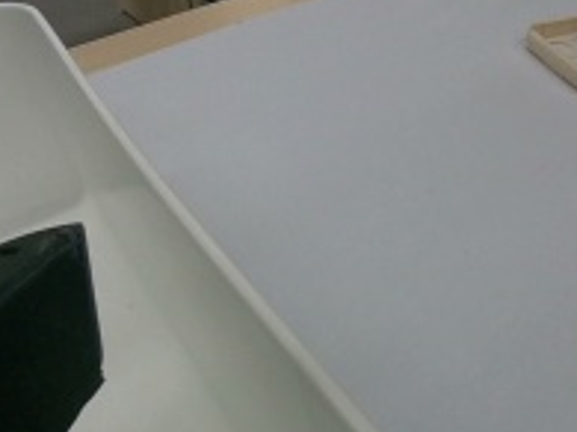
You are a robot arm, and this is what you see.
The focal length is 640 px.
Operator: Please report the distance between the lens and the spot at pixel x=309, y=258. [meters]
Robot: 0.271 m.
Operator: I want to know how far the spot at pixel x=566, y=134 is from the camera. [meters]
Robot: 0.320 m.
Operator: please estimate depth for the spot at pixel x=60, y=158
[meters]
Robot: 0.296 m.
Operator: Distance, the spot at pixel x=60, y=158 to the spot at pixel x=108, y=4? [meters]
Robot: 2.161 m.
